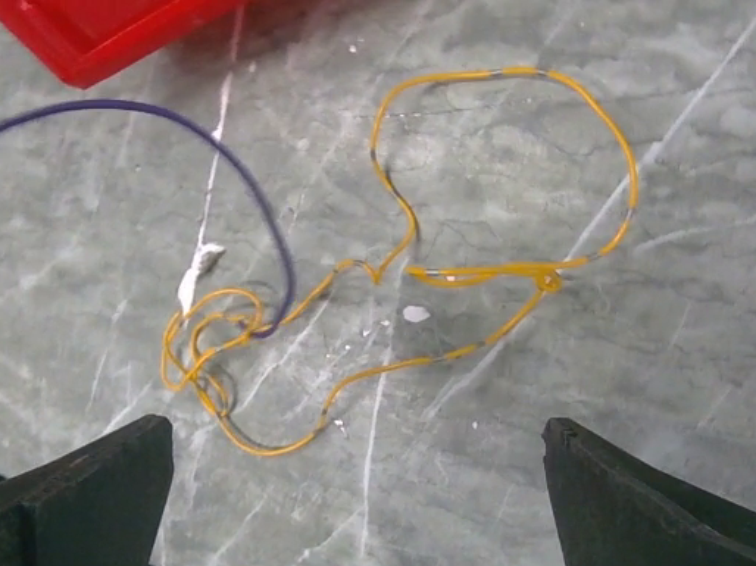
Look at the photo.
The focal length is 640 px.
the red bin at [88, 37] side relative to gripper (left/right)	left
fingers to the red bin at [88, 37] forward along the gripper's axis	11.1 centimeters
